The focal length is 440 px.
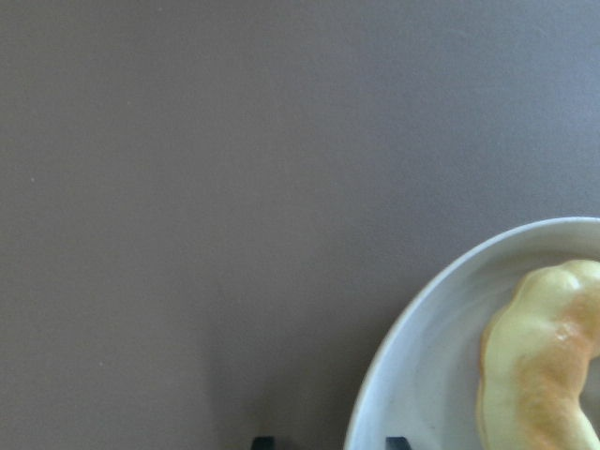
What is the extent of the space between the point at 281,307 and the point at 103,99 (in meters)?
0.10

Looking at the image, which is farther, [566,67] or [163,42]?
[566,67]

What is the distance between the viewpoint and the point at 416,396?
6.12 inches

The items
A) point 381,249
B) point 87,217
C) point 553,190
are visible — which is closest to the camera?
point 87,217

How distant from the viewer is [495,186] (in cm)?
18.7

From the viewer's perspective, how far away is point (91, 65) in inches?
6.23

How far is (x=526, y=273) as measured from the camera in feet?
0.54

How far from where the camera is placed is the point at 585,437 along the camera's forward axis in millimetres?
139

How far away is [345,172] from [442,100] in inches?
2.23

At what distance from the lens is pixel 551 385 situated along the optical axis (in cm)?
14.0

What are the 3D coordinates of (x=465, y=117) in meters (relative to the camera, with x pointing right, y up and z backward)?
(0.071, 0.048, -0.189)

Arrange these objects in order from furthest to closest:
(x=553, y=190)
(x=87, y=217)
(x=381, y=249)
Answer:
1. (x=553, y=190)
2. (x=381, y=249)
3. (x=87, y=217)

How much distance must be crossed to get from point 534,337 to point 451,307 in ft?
0.09

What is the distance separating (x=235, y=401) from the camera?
15.1 cm

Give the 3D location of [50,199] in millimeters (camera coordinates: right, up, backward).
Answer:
(-85, 10, -148)

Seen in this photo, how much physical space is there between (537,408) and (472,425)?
0.02 m

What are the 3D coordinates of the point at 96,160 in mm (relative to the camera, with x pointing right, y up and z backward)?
(-72, 24, -153)

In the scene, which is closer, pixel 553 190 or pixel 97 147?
pixel 97 147

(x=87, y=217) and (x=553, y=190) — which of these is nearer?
(x=87, y=217)

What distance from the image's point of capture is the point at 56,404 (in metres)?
0.14

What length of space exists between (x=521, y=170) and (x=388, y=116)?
0.07 meters

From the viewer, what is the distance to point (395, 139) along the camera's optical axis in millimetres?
180
